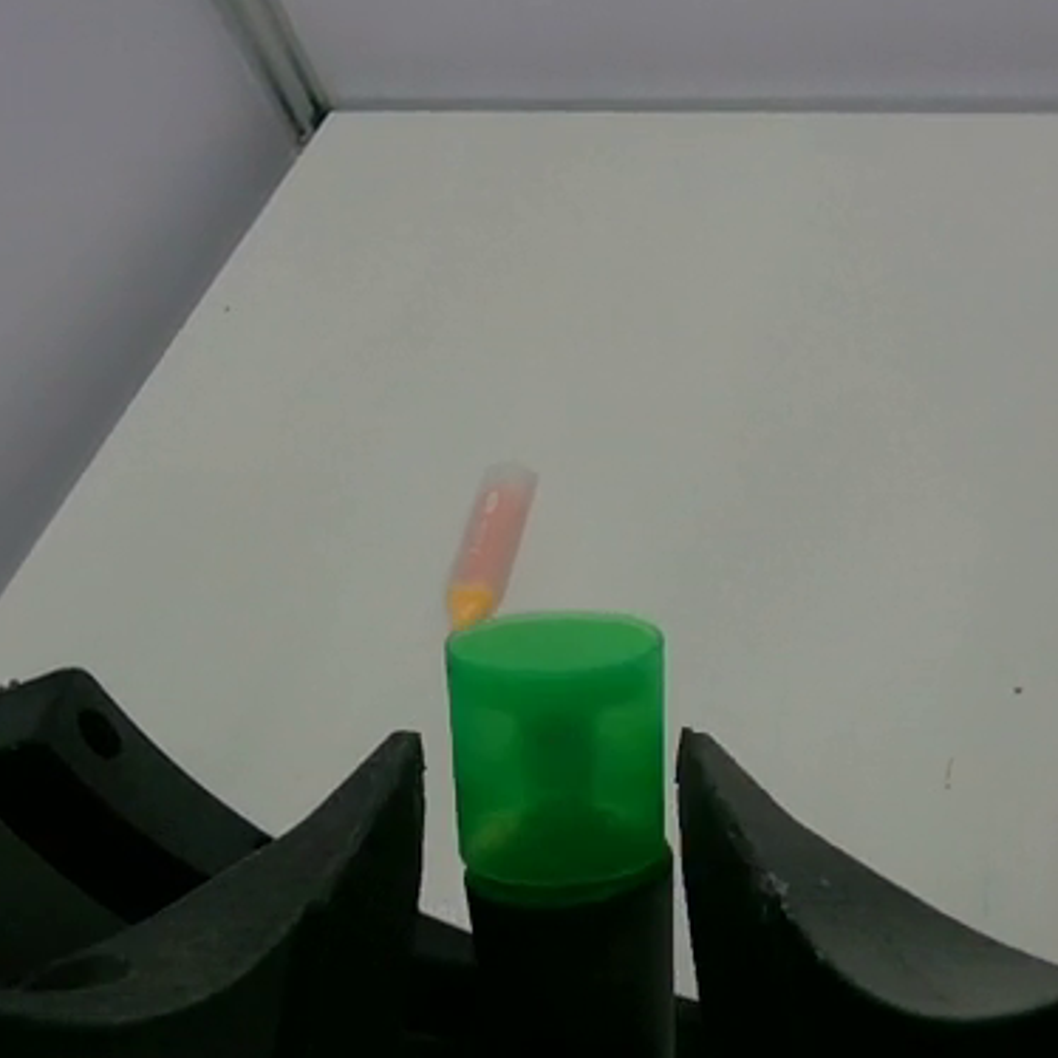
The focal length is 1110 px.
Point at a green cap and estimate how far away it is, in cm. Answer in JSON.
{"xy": [555, 694], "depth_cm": 13.1}
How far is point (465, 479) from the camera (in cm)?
58.0
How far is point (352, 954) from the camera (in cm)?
9.3
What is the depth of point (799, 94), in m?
0.69
